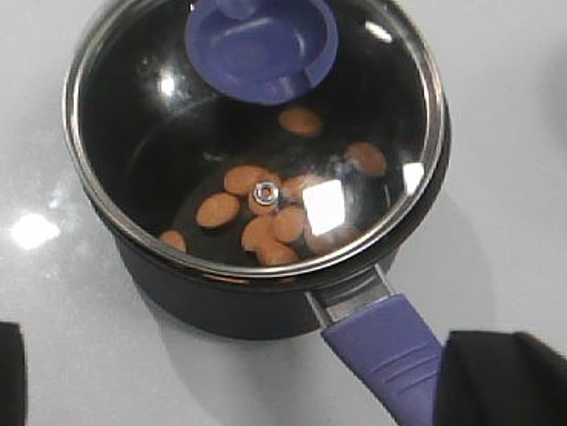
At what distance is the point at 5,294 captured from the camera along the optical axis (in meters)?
0.39

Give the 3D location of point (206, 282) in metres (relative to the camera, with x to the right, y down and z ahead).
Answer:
(-0.031, 0.028, 0.304)

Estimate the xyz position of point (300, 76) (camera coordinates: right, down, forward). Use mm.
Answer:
(6, -53, 293)

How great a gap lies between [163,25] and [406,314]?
7.13 inches

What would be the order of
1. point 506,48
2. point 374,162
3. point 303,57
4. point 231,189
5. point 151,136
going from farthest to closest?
point 506,48 → point 231,189 → point 151,136 → point 374,162 → point 303,57

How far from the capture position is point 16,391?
0.10 meters

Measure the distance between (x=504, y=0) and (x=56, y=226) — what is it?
12.34 inches

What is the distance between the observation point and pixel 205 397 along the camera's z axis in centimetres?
37.2

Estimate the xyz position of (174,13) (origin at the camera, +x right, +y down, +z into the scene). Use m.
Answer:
(-0.054, -0.098, 0.367)

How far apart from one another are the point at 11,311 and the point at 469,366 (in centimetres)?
32.8

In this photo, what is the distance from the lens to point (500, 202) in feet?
1.40

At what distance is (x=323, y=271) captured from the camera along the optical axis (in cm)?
30.8

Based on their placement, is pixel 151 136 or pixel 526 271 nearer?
pixel 151 136

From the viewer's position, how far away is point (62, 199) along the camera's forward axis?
413mm

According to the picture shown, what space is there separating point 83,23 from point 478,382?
0.42 metres

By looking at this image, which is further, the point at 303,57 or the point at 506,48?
the point at 506,48

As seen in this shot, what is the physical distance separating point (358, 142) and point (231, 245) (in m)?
0.09

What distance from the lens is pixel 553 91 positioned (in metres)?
0.46

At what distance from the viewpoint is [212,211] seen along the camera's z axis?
0.40m

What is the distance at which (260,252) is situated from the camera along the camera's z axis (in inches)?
14.65

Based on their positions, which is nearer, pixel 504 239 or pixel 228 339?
pixel 228 339

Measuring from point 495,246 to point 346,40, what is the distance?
0.14 m

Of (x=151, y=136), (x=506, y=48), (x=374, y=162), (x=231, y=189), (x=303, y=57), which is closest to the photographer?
(x=303, y=57)
